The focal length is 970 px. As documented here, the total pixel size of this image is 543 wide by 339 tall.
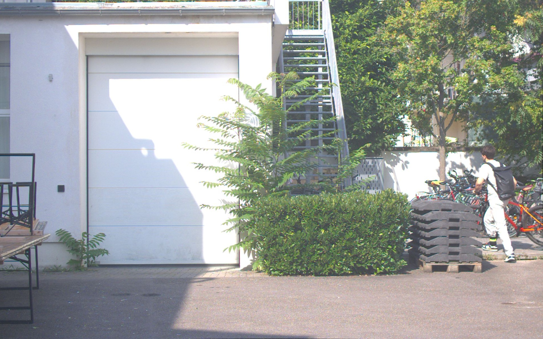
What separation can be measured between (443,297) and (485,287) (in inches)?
49.3

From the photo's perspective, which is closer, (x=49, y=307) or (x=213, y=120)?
(x=49, y=307)

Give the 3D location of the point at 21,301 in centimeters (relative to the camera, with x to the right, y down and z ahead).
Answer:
(-270, 147, 1057)

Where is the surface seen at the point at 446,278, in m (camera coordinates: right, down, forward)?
(2.36, 1.49, 12.94)

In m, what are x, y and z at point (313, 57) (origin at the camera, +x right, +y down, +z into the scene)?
(1.18, -2.88, 25.88)

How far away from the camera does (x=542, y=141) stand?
2255 cm

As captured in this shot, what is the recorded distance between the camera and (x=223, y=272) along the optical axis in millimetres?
14778

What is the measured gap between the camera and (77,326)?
885 centimetres

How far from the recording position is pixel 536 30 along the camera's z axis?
21.5 meters

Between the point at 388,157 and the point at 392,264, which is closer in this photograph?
the point at 392,264

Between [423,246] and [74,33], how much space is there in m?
6.17

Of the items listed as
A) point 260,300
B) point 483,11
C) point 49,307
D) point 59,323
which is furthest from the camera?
point 483,11

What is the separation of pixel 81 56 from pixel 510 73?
36.8 ft

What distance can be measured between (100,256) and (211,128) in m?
2.62

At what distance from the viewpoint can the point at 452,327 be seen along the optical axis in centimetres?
915

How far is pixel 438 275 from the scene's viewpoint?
1329cm

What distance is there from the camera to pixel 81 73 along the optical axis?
48.7ft

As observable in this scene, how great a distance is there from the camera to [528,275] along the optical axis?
13201 millimetres

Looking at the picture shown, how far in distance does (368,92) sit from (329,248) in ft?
41.6

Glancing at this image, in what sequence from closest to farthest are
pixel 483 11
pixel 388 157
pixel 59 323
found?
pixel 59 323 → pixel 483 11 → pixel 388 157

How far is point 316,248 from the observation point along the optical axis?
1282 centimetres

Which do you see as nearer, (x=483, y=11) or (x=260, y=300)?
(x=260, y=300)

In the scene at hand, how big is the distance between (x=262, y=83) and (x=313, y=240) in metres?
3.14
